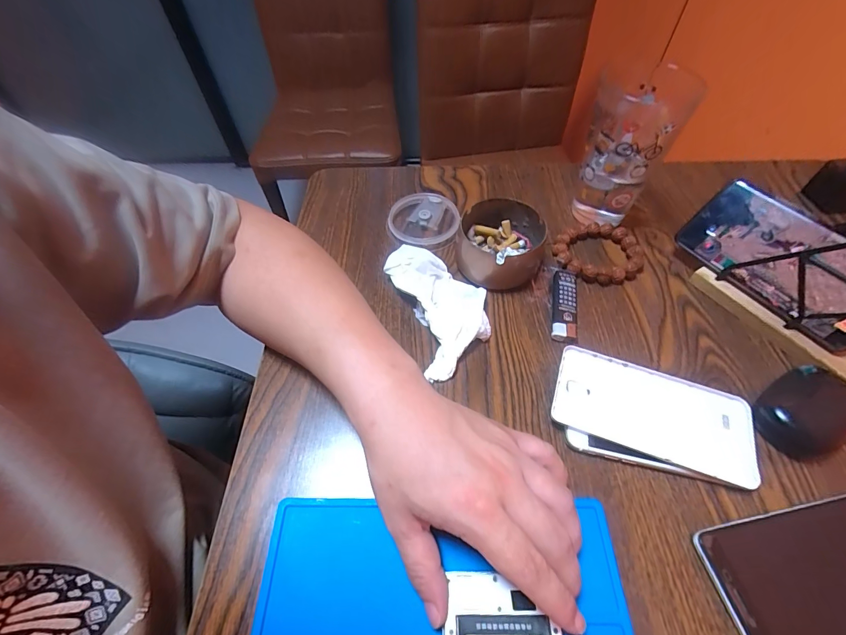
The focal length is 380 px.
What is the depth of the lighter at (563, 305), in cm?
36.5
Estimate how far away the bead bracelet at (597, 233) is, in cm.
39.7
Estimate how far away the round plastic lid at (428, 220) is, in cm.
43.4
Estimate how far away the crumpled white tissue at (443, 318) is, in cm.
36.0
